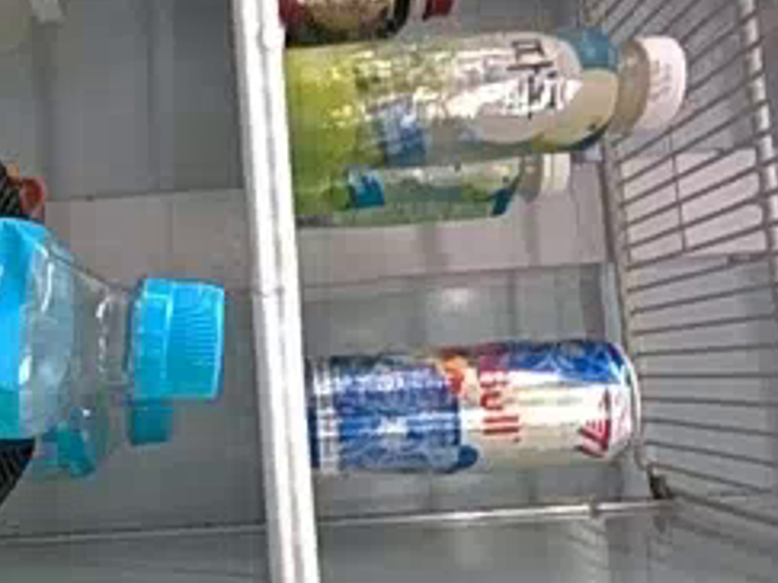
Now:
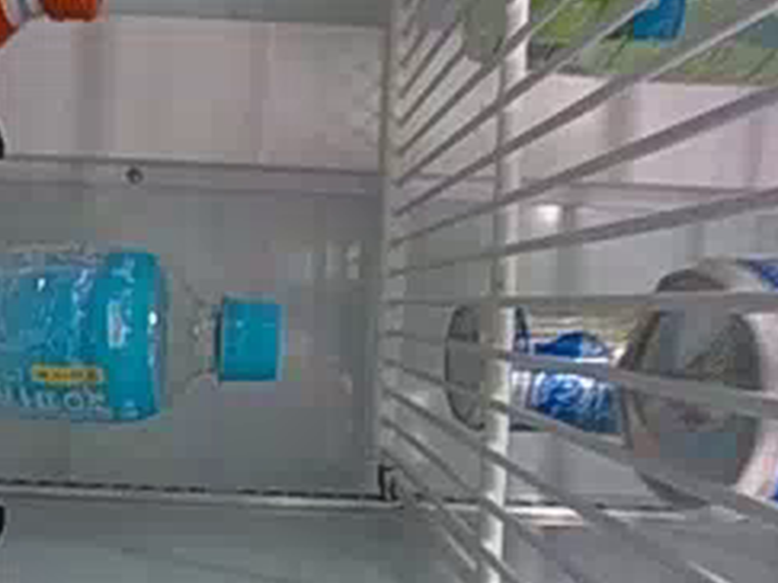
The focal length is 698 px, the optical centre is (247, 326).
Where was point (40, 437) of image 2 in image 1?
[45, 501]
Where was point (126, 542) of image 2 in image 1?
[97, 561]
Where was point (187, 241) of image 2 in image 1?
hidden
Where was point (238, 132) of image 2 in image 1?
[163, 271]
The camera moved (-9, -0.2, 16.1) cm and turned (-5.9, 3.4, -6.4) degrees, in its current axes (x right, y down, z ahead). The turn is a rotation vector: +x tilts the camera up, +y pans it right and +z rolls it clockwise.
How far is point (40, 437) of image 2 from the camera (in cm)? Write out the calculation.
Same point in image 1: (45, 501)
Lens distortion: small
Corrected for the turn = (45, 501) rotated by (5.9, -3.4, 6.4) degrees = (-11, 403)
Parallax in x = -11 - 40 = -51 px
Pixels from centre = -11 - 247 = -258 px
Depth = (focal length · move right - pixels from centre · move ahead) / parallax = (698 · (-9) - (-258) · 16.1) / (-51) = (-6282 - (-4153.8)) / (-51) = -2128.2 / (-51) = 41.7 cm
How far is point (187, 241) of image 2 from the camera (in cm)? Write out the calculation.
Same point in image 1: hidden, so can't triangulate
Depth ≈ 41.3 cm
